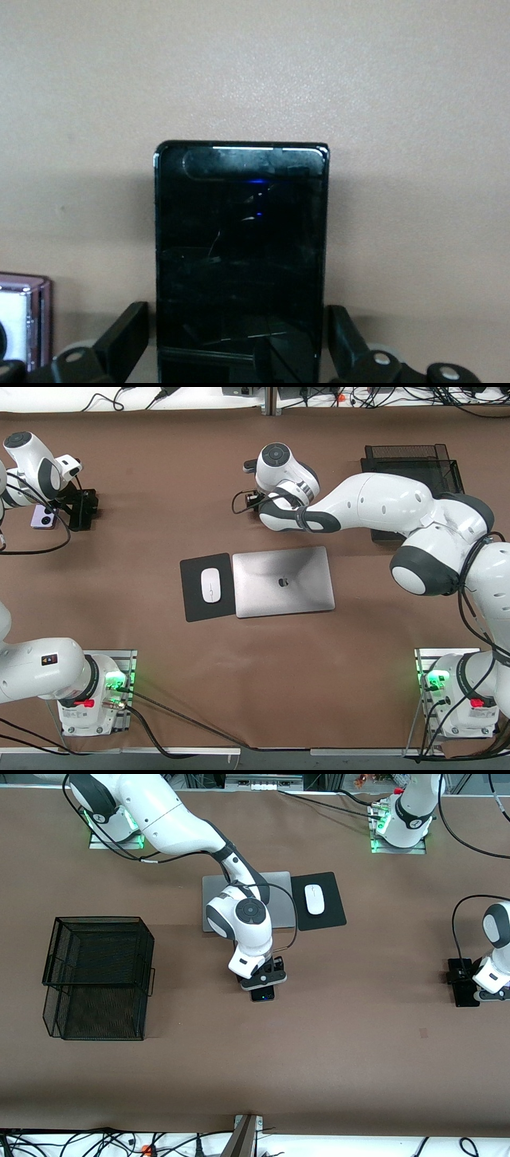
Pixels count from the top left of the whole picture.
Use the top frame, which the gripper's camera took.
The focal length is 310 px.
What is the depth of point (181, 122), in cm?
13.1
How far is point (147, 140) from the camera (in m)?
0.133
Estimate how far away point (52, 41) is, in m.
0.128
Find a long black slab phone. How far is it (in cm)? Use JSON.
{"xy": [241, 259], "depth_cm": 12.5}
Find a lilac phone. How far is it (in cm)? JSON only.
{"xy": [23, 319], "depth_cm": 12.9}
